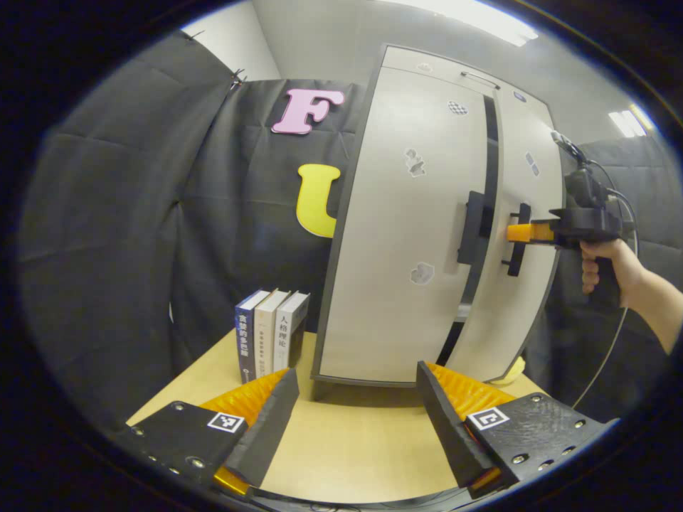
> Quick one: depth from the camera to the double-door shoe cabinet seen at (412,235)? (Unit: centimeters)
39.0 centimeters or so.
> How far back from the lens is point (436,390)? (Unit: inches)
Around 3.9 inches.
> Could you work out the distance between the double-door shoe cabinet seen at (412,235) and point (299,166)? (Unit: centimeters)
It comes to 63.1 centimeters.
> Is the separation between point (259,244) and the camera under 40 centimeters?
no
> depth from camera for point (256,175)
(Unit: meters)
It's 0.816 meters away.
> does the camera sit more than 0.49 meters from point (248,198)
yes
